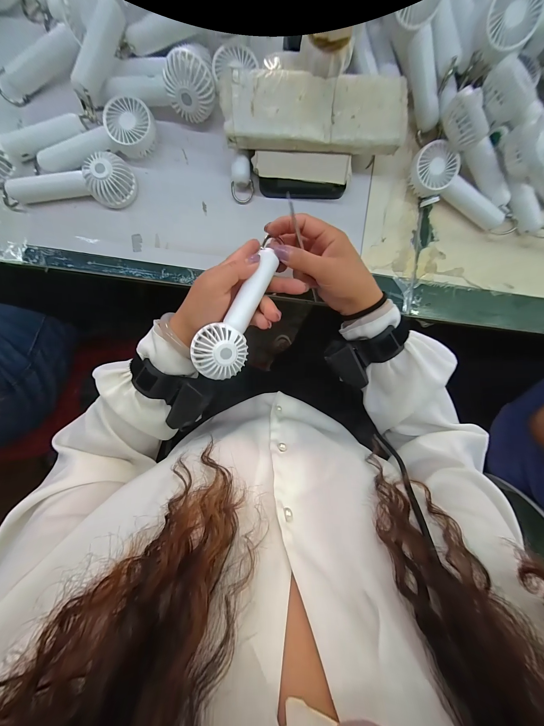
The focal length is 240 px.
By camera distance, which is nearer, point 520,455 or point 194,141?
point 194,141

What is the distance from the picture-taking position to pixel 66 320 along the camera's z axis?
1.919 feet

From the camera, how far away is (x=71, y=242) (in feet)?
1.048

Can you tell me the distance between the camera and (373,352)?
0.288 meters

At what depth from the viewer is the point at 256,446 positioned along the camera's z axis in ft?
0.828

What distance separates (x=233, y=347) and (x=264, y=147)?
0.818ft

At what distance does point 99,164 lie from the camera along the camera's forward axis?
285 mm

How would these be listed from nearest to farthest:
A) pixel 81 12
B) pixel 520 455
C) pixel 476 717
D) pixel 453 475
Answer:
pixel 476 717
pixel 453 475
pixel 81 12
pixel 520 455

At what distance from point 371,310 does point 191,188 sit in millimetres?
290

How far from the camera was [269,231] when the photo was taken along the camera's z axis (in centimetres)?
25.0

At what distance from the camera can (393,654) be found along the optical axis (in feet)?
0.411

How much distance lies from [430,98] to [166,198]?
363 mm

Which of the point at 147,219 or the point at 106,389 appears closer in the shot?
the point at 106,389

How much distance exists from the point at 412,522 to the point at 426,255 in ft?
1.109

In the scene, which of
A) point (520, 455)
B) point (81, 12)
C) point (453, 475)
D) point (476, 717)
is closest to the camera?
point (476, 717)

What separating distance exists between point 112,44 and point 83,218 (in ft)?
0.628

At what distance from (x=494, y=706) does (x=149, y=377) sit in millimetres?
308

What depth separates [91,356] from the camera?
0.665m

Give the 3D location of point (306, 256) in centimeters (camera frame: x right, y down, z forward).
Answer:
(3.6, -11.2, 25.0)

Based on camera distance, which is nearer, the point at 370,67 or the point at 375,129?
the point at 375,129

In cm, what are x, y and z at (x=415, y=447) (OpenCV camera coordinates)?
(17.2, 10.1, 28.6)

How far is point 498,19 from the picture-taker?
0.259 m

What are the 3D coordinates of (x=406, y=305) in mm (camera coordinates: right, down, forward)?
(196, -83, 347)
